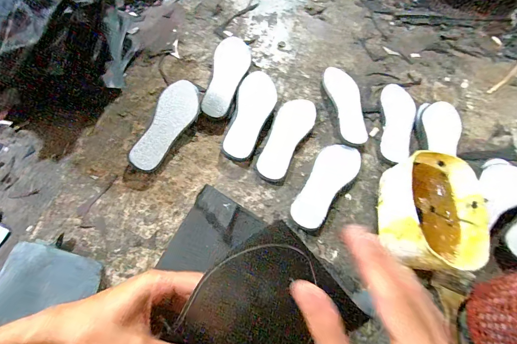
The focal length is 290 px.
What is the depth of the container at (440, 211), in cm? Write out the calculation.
Opposite edges: (432, 150), (432, 270)
Real size ≈ 22.8 cm
Size in the image = 270 - 150 = 120 px
Distance = focal length * real size / size in the image = 290 * 22.8 / 120 = 55.1 cm
